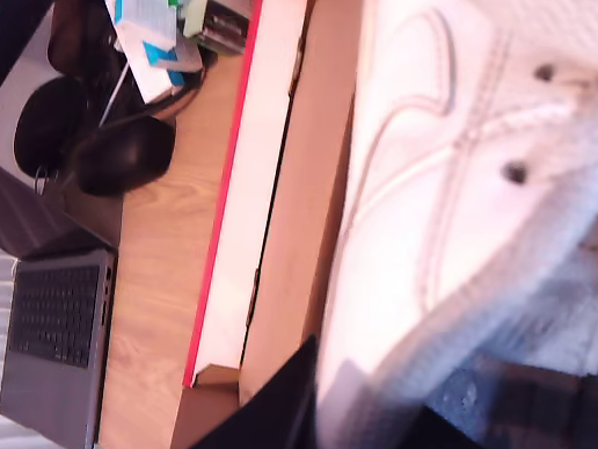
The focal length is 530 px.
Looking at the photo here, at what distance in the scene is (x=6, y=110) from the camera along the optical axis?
2.639 feet

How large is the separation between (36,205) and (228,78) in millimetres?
271

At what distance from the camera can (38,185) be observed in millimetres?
806

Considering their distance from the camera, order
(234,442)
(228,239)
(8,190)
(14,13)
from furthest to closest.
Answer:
(8,190), (14,13), (228,239), (234,442)

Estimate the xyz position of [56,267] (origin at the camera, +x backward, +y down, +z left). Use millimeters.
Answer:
(-717, 57, 321)

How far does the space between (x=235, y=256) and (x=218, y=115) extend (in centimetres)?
17.2

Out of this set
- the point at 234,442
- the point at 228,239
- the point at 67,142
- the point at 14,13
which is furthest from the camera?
the point at 67,142

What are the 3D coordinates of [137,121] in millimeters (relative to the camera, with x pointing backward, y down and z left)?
(-557, -106, 166)

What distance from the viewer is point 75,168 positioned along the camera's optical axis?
2.090ft

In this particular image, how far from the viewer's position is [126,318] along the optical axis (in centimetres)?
58.6

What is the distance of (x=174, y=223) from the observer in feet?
1.788

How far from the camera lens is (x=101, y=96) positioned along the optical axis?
65.7 centimetres

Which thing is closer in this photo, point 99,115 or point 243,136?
point 243,136

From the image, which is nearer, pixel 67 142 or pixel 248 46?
pixel 248 46

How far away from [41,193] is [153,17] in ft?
1.495

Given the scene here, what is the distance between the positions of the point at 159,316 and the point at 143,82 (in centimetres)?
23.3

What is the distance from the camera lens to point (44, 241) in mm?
705

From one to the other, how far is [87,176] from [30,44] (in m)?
0.330

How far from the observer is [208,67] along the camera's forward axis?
545 mm

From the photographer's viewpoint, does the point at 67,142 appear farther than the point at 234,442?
Yes

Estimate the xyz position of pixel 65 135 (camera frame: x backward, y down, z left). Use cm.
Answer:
(-71.4, -11.7, 30.5)

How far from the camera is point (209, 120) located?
0.528 m

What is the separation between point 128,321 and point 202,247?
5.96 inches
